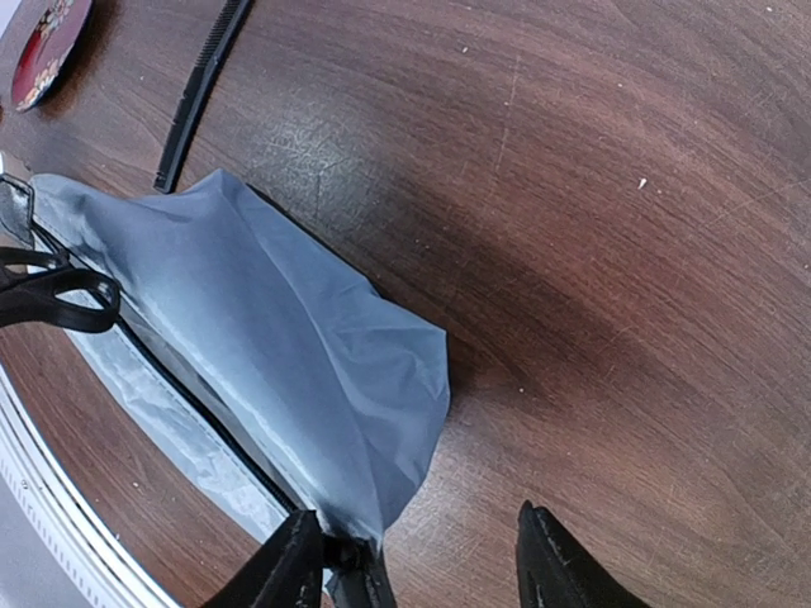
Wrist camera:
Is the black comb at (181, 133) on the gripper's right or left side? left
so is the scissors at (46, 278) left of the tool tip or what yes
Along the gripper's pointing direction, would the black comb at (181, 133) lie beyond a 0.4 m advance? no
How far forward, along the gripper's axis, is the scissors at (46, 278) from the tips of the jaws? 0.024 m
